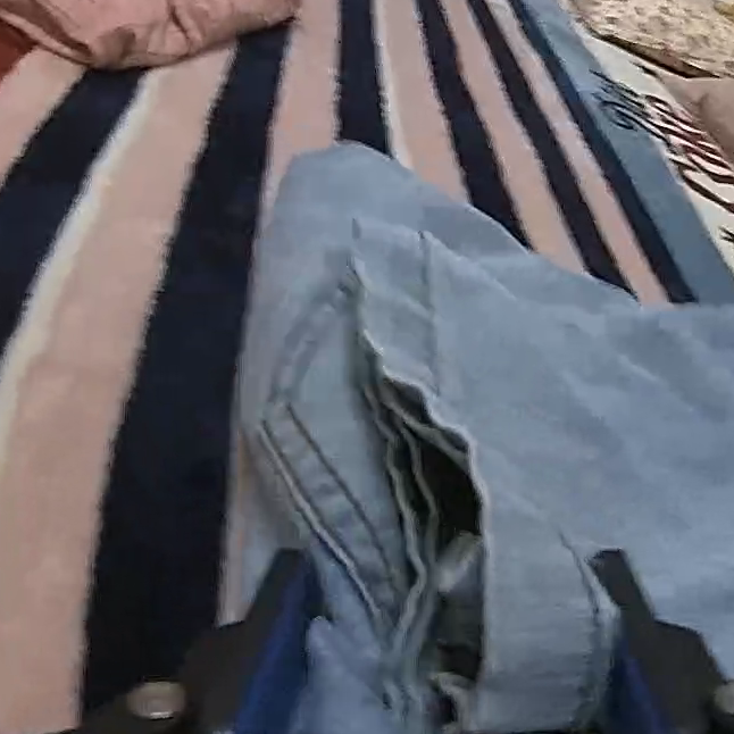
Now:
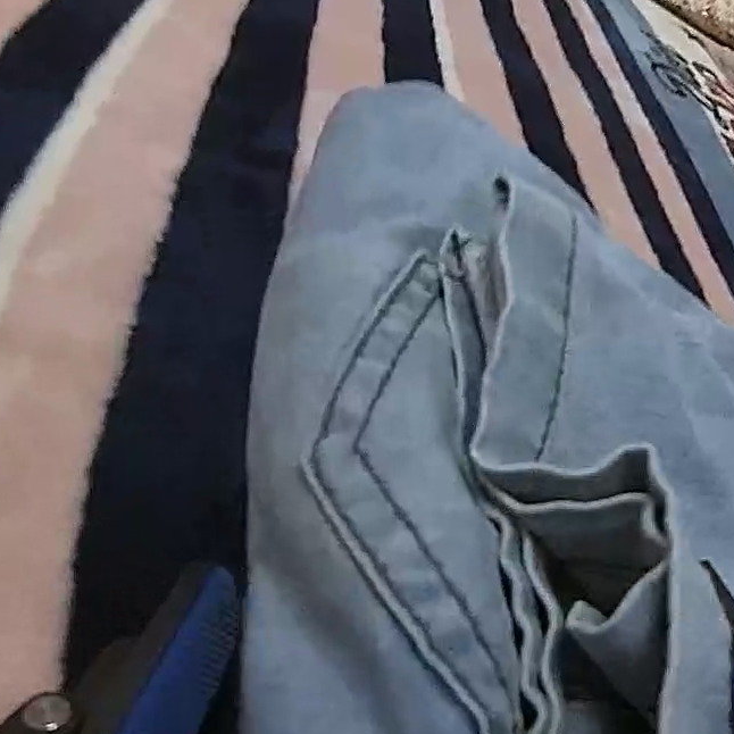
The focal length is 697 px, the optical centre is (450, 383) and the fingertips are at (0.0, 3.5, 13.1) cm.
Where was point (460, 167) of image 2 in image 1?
[380, 205]
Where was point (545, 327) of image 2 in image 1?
[411, 314]
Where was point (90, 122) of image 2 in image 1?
[96, 205]
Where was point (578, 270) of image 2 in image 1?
[434, 273]
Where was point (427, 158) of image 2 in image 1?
[351, 200]
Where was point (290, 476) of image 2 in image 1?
[254, 439]
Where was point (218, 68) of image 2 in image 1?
[197, 154]
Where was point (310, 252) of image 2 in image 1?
[267, 279]
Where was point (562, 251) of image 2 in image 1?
[415, 259]
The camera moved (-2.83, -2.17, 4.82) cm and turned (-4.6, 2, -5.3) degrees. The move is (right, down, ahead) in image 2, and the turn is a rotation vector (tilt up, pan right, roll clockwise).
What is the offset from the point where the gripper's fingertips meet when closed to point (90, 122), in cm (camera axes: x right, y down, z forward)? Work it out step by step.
Match in image 1: (96, 205)
Lens distortion: too large to triangulate
Depth ≈ 16.8 cm
Right of the camera ≈ -10.2 cm
Down from the camera ≈ -7.4 cm
From the fingertips = (right, down, depth) - fingertips = (-10.2, -7.4, 16.8) - (0.0, 3.5, 13.1) = (-10.2, -10.9, 3.7) cm
Is that point where the fingertips would close? no
